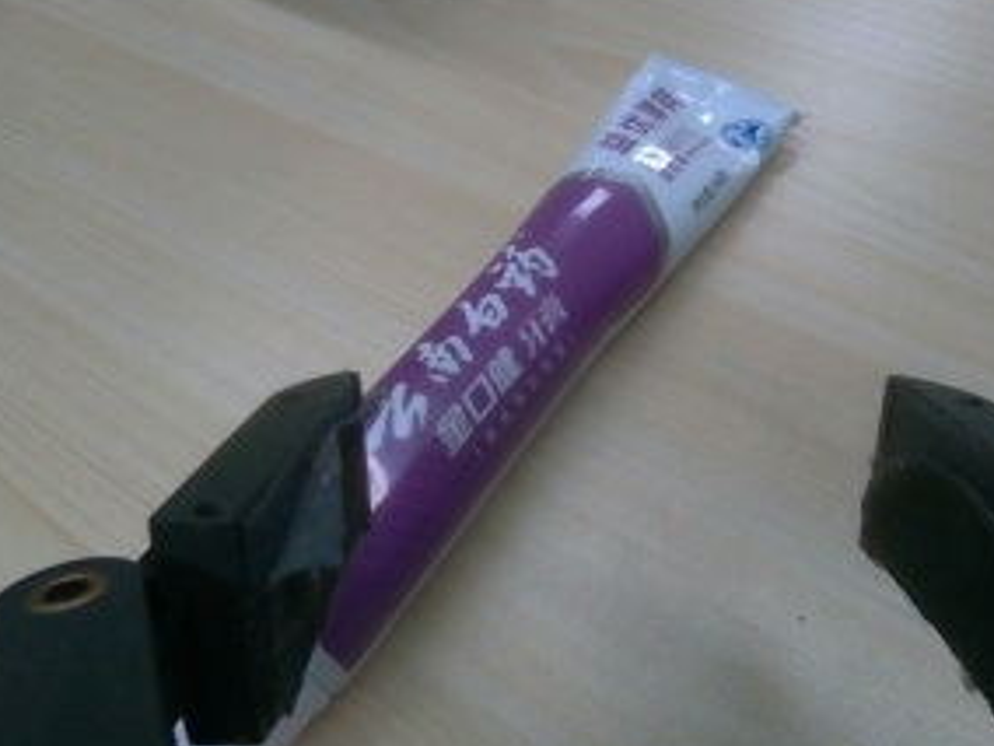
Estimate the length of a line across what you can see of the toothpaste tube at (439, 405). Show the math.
Actual size ≈ 2.7 cm
Edge pixels: (393, 368), (510, 463)
Size in pixels = √((510 - 393)² + (463 - 368)²) = 151 px
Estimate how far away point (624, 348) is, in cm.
17.1
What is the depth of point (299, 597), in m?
0.074
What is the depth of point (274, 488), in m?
0.069
